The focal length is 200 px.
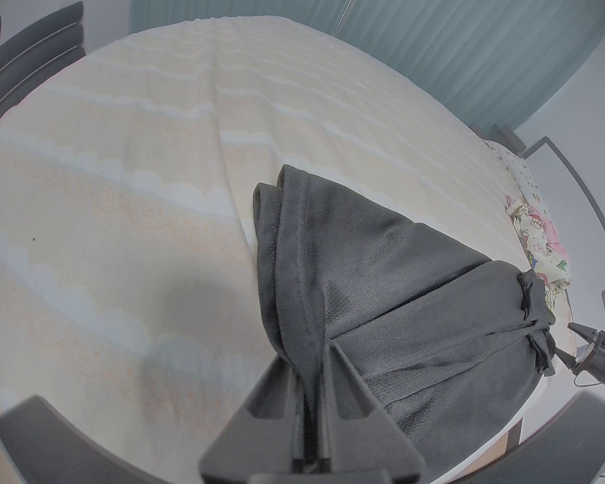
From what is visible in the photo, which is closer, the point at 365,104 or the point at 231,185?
the point at 231,185

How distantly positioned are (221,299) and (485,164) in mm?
903

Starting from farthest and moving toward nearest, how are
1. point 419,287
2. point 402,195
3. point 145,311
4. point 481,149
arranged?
point 481,149
point 402,195
point 419,287
point 145,311

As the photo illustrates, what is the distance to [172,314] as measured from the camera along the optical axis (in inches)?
2.95

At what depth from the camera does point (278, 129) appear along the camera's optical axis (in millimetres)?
157

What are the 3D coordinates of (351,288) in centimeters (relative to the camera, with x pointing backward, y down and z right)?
(-12.4, 3.0, 3.2)

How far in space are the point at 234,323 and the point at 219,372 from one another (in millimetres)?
22

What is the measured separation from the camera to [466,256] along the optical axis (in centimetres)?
17.8

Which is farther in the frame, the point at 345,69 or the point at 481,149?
the point at 481,149

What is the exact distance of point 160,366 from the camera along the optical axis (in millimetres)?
64

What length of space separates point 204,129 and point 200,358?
14.7 cm

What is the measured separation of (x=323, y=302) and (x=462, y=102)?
1.912 metres

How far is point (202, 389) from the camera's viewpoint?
6.6cm

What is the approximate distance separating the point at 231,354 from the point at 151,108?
189 millimetres

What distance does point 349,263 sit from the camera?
0.131 meters

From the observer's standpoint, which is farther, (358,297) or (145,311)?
(358,297)

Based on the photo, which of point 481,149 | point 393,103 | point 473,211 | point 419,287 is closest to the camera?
point 419,287

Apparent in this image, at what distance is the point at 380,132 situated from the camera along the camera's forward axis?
234 millimetres

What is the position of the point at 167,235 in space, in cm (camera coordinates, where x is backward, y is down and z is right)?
(-8.9, -0.3, -6.8)

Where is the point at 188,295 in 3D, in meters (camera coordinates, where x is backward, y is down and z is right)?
(-0.081, 0.024, -0.052)

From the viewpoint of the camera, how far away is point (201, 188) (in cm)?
10.6

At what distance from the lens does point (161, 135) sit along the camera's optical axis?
0.112m

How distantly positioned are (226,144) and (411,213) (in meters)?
0.172
